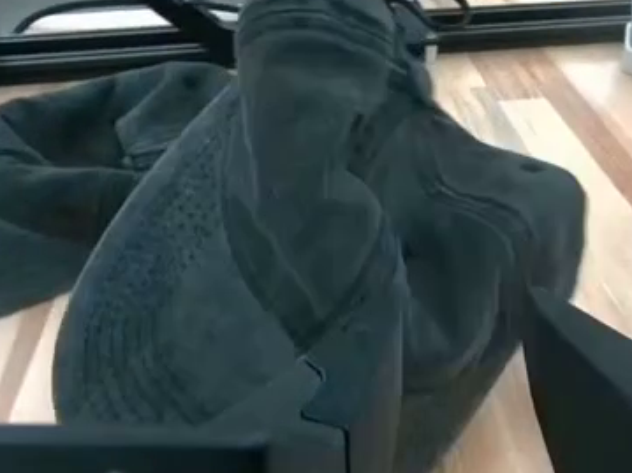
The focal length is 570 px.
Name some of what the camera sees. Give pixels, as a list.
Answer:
- fabric (319, 241)

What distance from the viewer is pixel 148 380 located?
0.193 meters

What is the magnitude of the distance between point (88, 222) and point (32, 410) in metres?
0.100

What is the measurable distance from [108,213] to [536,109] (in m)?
0.333

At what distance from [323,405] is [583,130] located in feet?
1.415

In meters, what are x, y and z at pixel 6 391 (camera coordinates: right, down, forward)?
(-0.143, 0.072, 0.298)

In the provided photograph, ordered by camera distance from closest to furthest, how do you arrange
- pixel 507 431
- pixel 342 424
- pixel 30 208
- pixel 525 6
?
pixel 342 424 → pixel 507 431 → pixel 30 208 → pixel 525 6

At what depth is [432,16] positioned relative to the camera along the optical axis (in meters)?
0.567

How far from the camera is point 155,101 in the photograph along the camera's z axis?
41.9 cm

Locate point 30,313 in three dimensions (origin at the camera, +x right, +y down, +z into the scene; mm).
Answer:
(-150, 41, 335)

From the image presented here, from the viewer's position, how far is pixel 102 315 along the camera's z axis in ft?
0.668

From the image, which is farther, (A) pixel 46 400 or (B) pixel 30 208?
(B) pixel 30 208

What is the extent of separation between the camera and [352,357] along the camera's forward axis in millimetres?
76

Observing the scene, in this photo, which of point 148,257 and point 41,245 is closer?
point 148,257

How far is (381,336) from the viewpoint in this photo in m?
0.083

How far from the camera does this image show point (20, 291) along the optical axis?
13.27 inches

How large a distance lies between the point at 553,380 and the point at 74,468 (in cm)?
6.8

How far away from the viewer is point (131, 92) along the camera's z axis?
0.438m
